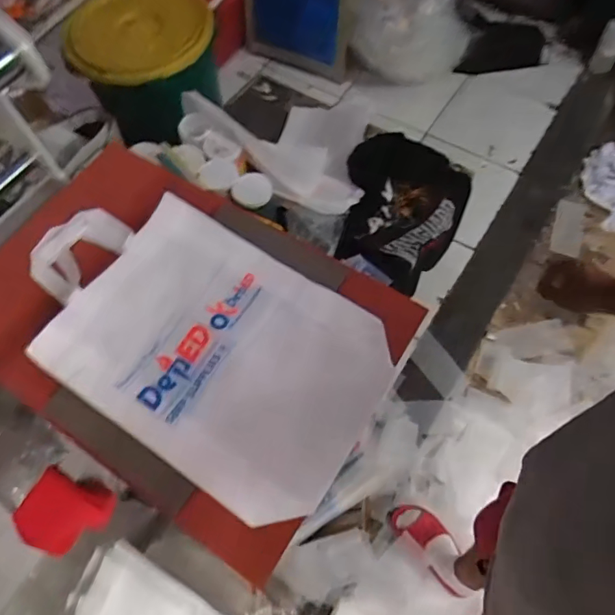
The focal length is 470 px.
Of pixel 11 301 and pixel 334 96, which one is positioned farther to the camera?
pixel 334 96

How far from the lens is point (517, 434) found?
1.479 meters

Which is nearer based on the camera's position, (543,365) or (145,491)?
(145,491)

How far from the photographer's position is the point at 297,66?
7.032 ft

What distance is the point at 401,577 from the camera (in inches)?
50.57

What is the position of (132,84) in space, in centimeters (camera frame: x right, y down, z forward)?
(-54.1, -68.9, 144.6)

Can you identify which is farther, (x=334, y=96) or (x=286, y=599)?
(x=334, y=96)

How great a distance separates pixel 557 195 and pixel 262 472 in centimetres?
194.5

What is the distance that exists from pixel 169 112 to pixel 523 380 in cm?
143.5

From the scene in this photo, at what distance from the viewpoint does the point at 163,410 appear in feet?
1.930

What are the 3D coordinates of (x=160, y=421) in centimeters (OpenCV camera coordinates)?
(-18.3, 14.1, 58.0)

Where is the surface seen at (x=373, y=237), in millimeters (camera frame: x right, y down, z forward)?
(171, -182, 1218)

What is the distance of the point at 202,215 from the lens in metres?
0.670

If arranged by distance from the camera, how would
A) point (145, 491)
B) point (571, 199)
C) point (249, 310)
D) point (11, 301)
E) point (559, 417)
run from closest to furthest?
point (145, 491)
point (249, 310)
point (11, 301)
point (559, 417)
point (571, 199)

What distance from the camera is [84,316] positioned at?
629 millimetres

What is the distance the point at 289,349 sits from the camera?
0.609m

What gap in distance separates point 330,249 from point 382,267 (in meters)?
0.154

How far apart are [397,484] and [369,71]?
1790 millimetres

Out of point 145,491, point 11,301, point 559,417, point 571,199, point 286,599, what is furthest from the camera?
point 571,199

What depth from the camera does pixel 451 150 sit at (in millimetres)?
1943

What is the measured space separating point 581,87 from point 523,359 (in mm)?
1394

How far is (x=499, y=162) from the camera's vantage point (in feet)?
6.446

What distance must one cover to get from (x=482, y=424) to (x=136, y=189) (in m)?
1.220
